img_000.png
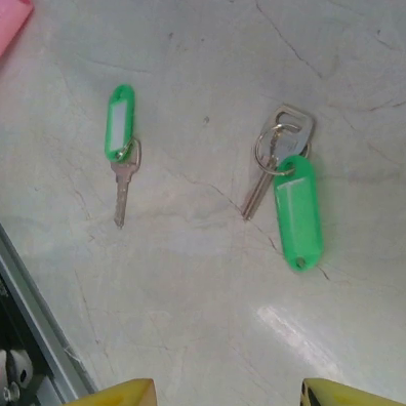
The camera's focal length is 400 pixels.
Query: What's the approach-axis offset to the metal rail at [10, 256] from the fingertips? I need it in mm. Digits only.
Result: 227
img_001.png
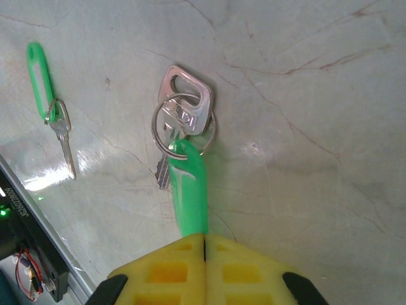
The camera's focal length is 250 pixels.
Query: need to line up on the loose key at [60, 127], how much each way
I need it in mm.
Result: left 90, up 18
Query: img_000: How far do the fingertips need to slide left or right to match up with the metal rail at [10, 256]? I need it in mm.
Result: left 178
